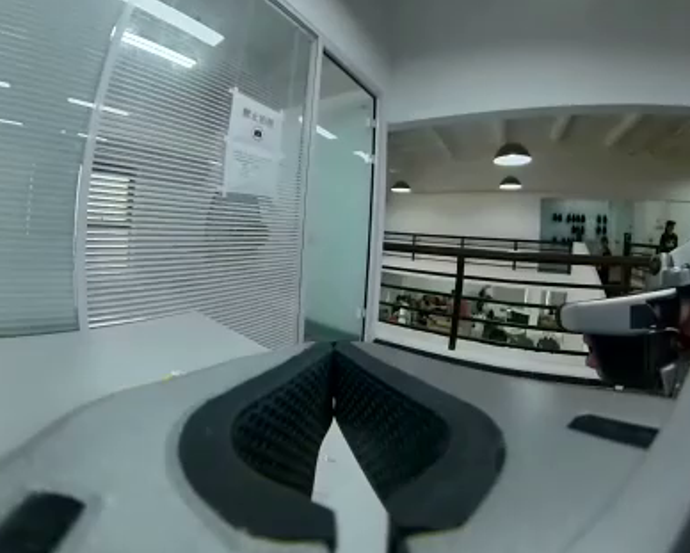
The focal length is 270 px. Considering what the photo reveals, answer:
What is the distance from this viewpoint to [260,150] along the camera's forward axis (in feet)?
3.797

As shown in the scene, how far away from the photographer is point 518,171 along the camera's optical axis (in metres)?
5.986

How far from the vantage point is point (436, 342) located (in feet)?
8.762

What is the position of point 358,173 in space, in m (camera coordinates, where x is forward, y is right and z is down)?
(2.098, 0.117, -0.847)

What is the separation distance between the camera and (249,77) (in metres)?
0.997

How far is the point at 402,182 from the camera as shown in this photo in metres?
6.602

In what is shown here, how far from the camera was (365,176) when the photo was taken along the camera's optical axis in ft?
7.220

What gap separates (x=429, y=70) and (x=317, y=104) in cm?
147.5

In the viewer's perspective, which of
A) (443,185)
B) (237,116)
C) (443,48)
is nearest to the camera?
(237,116)

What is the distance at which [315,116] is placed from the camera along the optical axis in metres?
1.428

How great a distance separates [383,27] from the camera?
1980 millimetres

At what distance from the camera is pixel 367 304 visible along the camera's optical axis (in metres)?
2.516

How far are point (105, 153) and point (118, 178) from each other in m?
0.094

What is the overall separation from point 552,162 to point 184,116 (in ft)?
26.398

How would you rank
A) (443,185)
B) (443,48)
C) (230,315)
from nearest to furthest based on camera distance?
(230,315) → (443,48) → (443,185)

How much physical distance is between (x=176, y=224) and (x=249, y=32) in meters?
1.009

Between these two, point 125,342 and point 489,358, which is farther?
point 489,358

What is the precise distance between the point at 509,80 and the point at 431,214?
5073 mm

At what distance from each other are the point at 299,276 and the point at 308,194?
0.492 meters

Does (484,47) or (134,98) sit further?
(484,47)

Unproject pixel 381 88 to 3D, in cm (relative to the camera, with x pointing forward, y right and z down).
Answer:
(207.4, 36.5, -172.6)

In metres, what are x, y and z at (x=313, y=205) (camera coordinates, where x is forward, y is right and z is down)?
(1.650, -0.198, -0.448)

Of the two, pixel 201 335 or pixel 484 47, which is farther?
pixel 484 47
